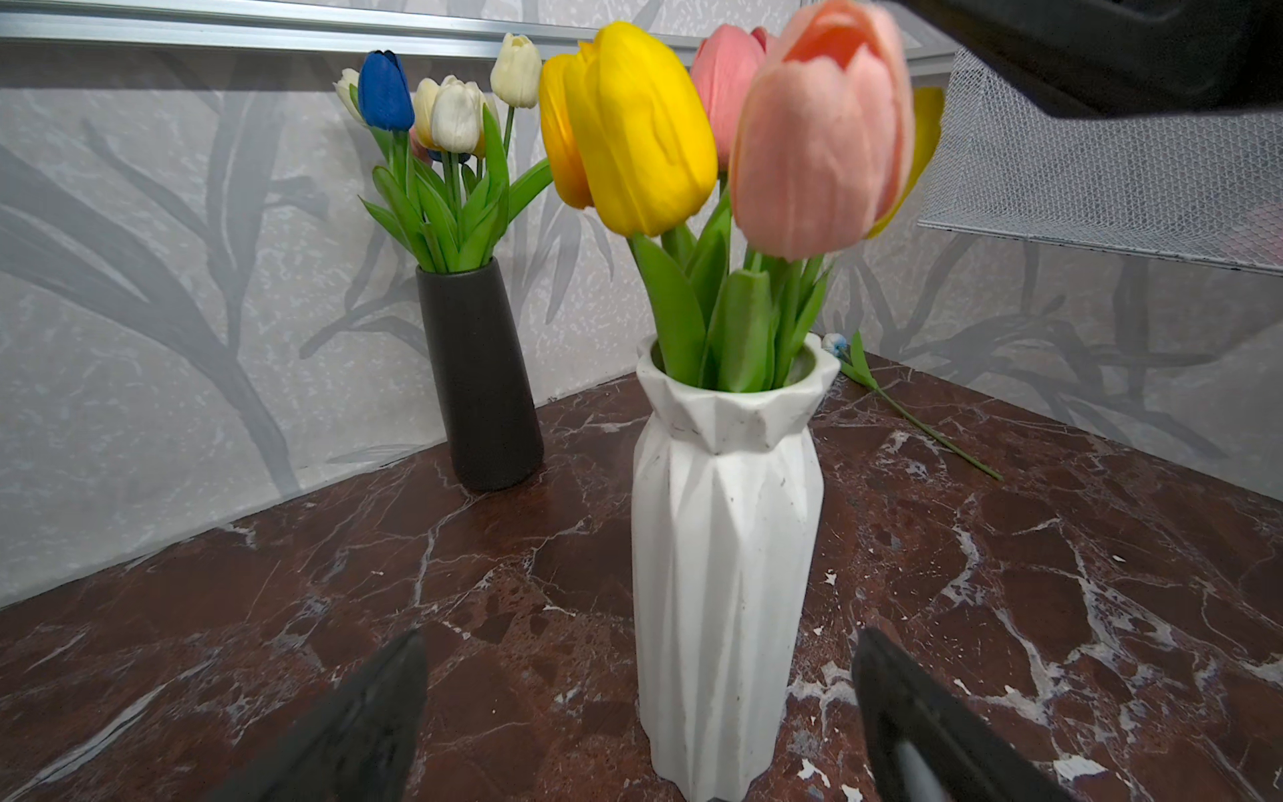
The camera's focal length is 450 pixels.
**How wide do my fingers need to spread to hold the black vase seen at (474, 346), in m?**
The black vase seen at (474, 346): about 0.083 m.

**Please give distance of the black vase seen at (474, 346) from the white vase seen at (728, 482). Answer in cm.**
Approximately 31.7 cm.

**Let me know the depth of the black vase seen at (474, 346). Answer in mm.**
Approximately 404 mm.

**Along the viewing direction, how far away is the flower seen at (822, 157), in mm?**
That's 86 mm.

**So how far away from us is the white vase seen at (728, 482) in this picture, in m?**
Around 0.152 m.

